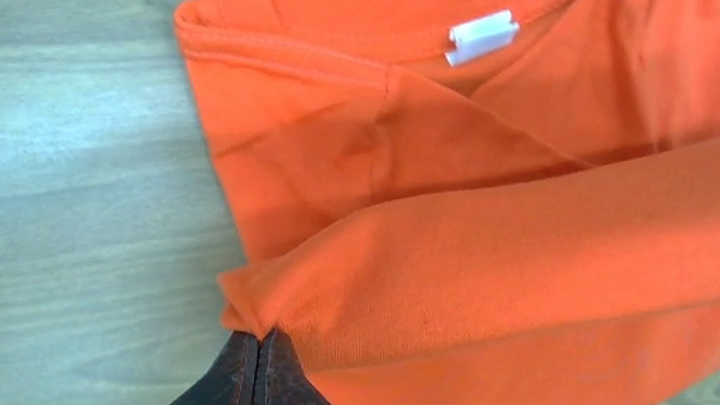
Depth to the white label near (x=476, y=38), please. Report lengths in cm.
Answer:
The depth is 21.8 cm.
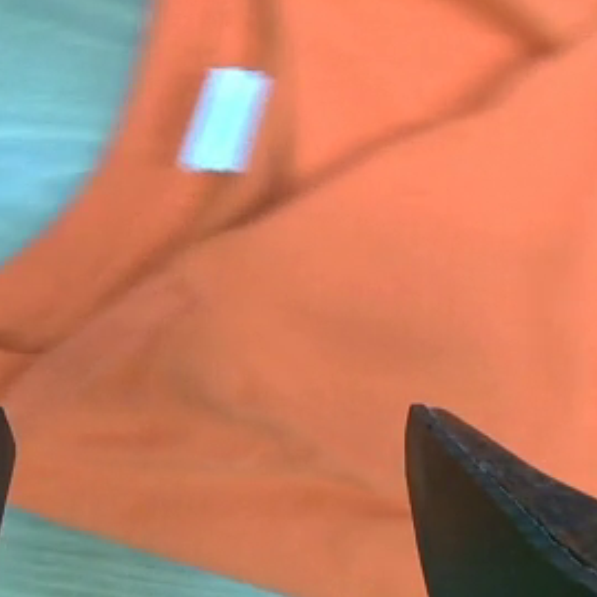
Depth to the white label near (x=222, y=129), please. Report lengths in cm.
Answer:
The depth is 23.6 cm.
